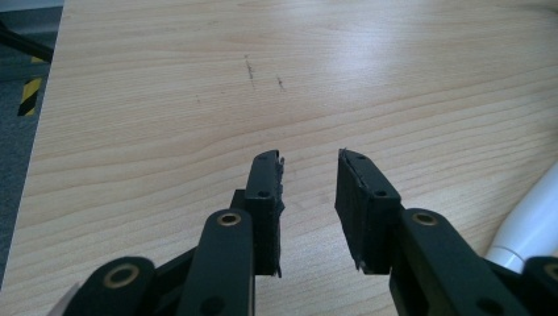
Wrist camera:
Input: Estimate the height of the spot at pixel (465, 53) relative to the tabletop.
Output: 0.0 centimetres.
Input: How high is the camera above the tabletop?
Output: 15.3 centimetres.
